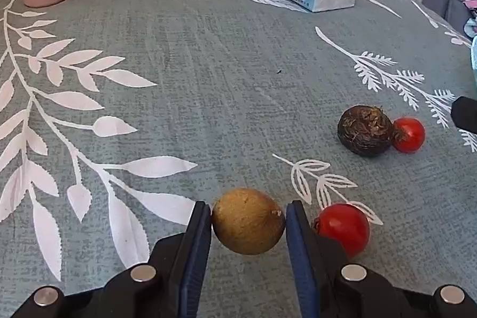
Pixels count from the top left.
**Question:** Reading the scene left to right like a line of text, which comes first, the yellow-brown fruit at (x=247, y=218) or the dark wrinkled fruit at (x=365, y=129)?
A) the yellow-brown fruit
B) the dark wrinkled fruit
**Answer:** A

**Question:** After swapping the yellow-brown fruit at (x=247, y=218) with the dark wrinkled fruit at (x=365, y=129), is the yellow-brown fruit at (x=247, y=218) on the left or right side of the dark wrinkled fruit at (x=365, y=129), as seen by the camera?
A) right
B) left
**Answer:** A

**Question:** Where, left or right, would the small red tomato at (x=410, y=134) be in a left-right mirrored copy of the picture?
A) right
B) left
**Answer:** B

**Question:** If rows were numbered upward starting from the bottom edge, which of the dark wrinkled fruit at (x=365, y=129) or the yellow-brown fruit at (x=247, y=218) would be in a higher-numbered row?
A) the yellow-brown fruit
B) the dark wrinkled fruit
**Answer:** B

**Question:** When the red tomato-like fruit at (x=345, y=223) is dragged toward the photo's centre, which side of it leads, right or left?
A) right
B) left
**Answer:** B

**Question:** To stretch a string straight from the camera to one object, which needs the shorter string, the dark wrinkled fruit at (x=365, y=129) or the yellow-brown fruit at (x=247, y=218)?
A) the yellow-brown fruit
B) the dark wrinkled fruit
**Answer:** A

